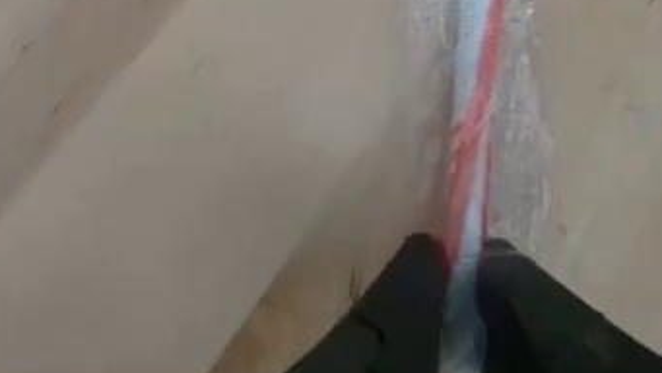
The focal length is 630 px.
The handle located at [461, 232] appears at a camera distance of 10.2 cm.
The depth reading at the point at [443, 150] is 10.3 cm.
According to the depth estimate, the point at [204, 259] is 10.2 cm from the camera.
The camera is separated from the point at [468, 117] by 10.3 cm.
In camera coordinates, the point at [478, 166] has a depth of 10.3 cm.
